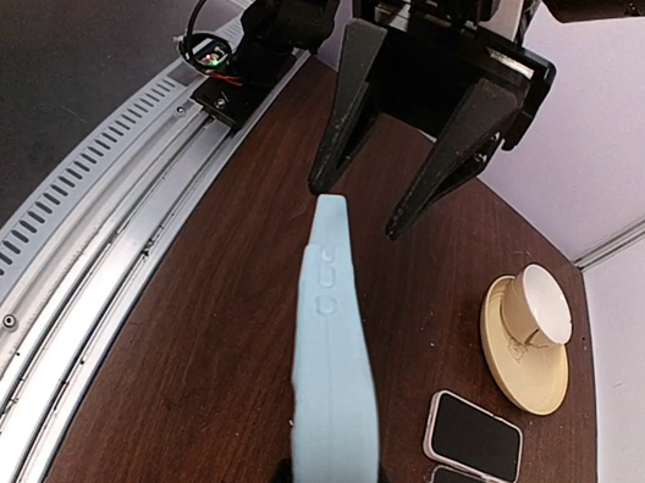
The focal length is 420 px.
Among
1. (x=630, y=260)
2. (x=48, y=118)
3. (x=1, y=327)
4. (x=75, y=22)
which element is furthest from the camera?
(x=630, y=260)

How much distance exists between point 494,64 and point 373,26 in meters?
0.055

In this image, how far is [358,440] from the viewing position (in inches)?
1.91

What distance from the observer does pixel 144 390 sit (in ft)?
0.888

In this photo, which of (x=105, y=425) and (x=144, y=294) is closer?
(x=105, y=425)

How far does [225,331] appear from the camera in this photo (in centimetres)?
32.8

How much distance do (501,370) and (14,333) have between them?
1.684 ft

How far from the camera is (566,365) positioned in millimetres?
520

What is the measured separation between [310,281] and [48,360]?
0.857 ft

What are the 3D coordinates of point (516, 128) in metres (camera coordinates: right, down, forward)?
(0.096, -0.057, 0.187)

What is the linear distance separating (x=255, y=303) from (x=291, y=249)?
0.072 meters

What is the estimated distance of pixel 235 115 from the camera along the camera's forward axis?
44.3cm

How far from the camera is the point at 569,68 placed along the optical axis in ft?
1.802

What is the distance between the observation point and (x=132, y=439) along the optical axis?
24.8 cm

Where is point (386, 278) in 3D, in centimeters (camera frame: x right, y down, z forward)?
(7.1, 4.1, 45.2)

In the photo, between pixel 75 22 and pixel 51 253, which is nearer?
pixel 51 253

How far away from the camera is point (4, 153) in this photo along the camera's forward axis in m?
0.287

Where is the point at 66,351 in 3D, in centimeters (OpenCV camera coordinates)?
(-18.5, 7.8, 25.2)

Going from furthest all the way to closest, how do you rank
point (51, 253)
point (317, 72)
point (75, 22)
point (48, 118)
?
point (317, 72)
point (75, 22)
point (48, 118)
point (51, 253)

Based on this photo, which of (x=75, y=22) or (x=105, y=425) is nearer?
(x=105, y=425)

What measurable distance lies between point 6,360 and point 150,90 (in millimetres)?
310

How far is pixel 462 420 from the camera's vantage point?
0.396m

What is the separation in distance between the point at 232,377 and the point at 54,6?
1.626 feet
